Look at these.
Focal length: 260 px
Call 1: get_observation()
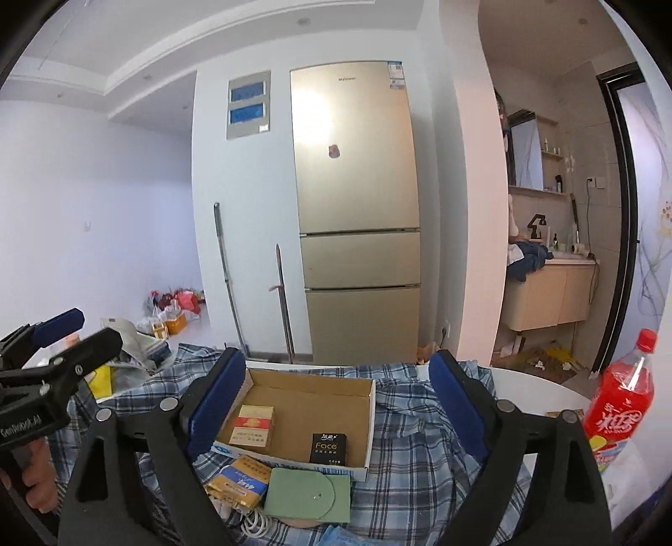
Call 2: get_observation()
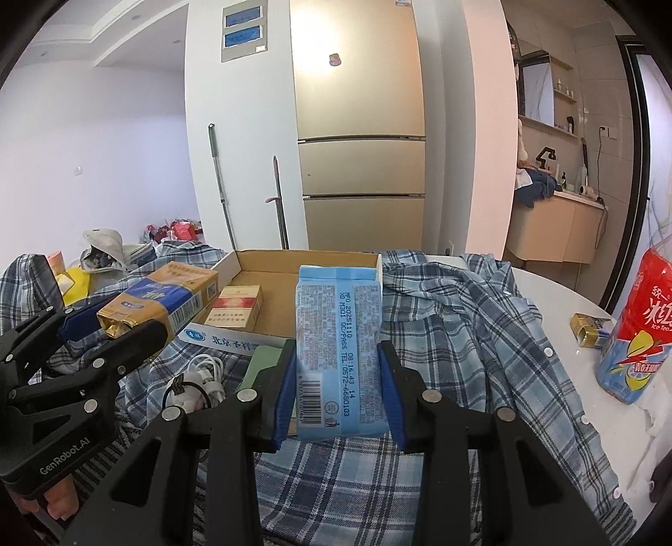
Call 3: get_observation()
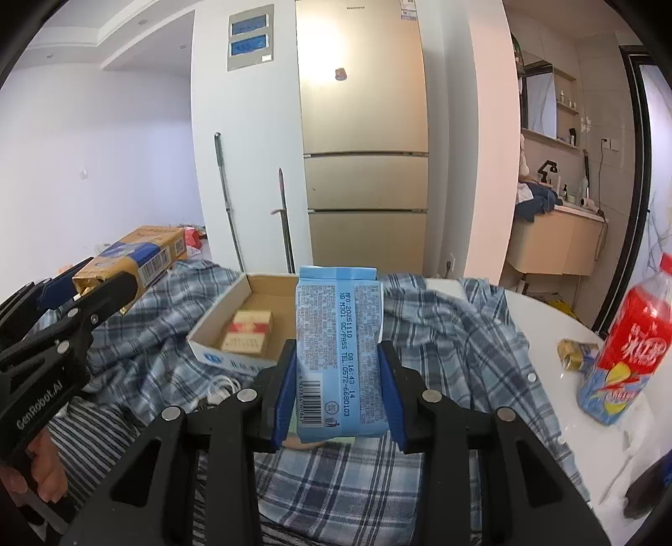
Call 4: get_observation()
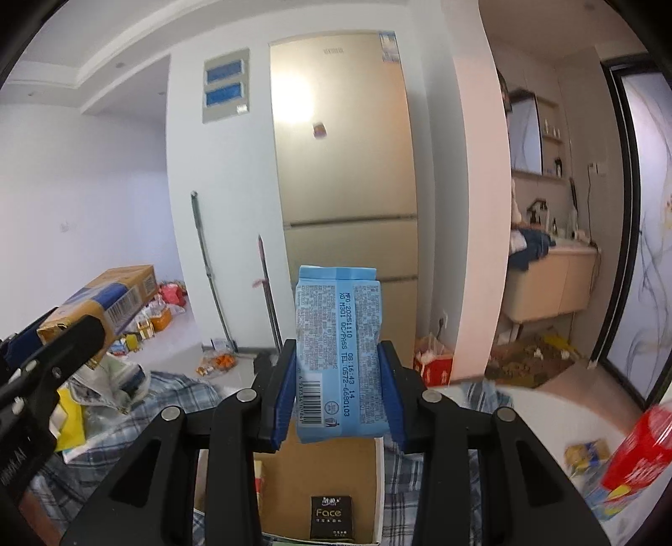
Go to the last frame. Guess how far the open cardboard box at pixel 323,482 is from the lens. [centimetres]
26.4cm
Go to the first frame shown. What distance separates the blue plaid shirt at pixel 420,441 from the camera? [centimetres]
30.4cm
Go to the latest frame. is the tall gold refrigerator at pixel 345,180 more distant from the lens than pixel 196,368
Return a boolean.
false
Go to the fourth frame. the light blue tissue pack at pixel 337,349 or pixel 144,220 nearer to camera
the light blue tissue pack at pixel 337,349
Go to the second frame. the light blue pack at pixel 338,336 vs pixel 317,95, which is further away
pixel 317,95
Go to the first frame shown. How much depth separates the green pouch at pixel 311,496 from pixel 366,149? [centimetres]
76.6cm
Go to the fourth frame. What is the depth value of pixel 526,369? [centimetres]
126.9cm
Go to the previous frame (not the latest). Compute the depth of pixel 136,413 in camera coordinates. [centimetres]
20.8cm
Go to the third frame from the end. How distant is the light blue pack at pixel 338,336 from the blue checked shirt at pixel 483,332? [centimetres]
22.3cm
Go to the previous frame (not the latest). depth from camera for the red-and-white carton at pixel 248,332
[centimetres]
33.3cm
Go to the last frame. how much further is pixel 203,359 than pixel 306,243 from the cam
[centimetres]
70.1cm
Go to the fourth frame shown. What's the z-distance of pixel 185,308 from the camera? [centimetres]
266.5cm
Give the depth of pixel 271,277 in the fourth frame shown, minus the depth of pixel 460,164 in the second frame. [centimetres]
45.2cm
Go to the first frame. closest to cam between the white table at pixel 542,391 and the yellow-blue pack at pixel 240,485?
the yellow-blue pack
